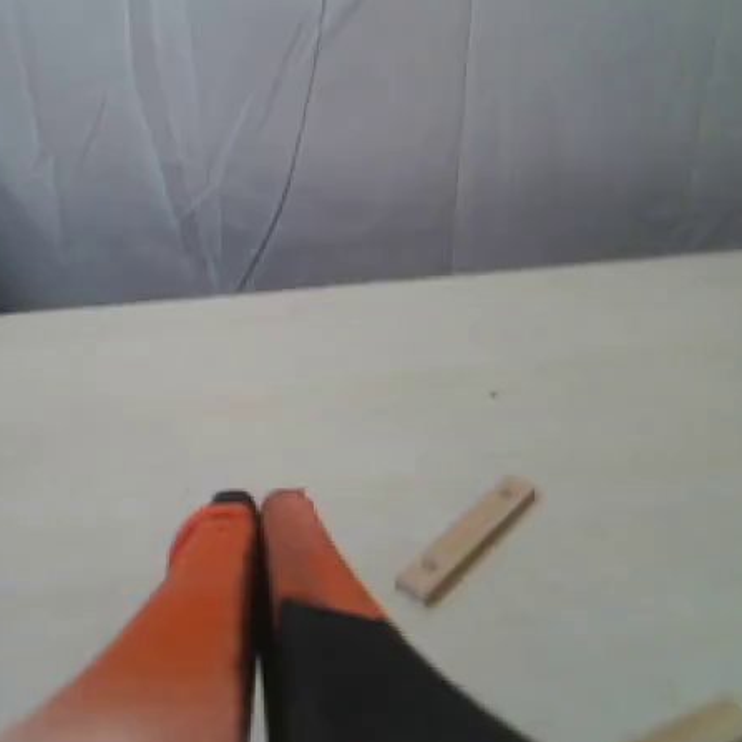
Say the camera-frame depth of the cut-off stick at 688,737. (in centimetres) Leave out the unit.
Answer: 32.1
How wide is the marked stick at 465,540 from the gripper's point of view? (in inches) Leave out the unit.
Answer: 0.9
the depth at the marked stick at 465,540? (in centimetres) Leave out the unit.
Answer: 42.1
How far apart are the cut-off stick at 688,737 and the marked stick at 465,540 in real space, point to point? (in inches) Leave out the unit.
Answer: 5.0
